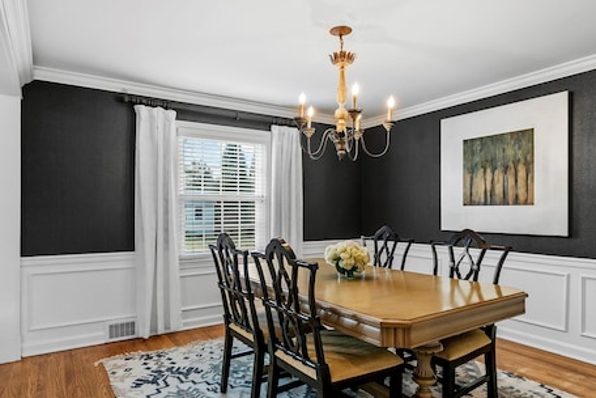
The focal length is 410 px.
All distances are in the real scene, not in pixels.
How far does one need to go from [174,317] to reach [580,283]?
364 centimetres

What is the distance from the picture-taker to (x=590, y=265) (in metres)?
3.34

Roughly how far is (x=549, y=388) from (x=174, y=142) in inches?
146

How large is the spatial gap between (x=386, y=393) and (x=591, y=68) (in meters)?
3.03

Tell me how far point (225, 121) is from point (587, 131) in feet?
11.0

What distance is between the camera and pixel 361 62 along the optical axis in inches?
135

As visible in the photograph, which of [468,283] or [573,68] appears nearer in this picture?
[468,283]

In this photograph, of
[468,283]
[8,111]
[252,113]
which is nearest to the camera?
[468,283]

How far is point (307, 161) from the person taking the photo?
515 cm

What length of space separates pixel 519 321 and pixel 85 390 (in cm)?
364

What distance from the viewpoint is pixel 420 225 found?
4759 millimetres

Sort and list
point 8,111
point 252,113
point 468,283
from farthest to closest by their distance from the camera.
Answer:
point 252,113 > point 8,111 > point 468,283

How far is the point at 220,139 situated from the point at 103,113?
46.1 inches

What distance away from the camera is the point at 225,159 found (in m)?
4.54

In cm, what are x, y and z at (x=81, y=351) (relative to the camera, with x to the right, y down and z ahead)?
(-188, 132, 346)

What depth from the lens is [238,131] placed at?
458cm

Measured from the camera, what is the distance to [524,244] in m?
3.77

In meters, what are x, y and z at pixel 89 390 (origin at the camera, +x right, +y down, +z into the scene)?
(-1.42, 1.30, 2.69)

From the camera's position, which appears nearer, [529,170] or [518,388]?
[518,388]

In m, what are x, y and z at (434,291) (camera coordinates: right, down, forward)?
(0.77, 0.52, 2.30)

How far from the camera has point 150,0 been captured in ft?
8.10

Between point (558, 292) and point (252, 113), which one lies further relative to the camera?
point (252, 113)

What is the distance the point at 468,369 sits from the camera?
3.09 metres
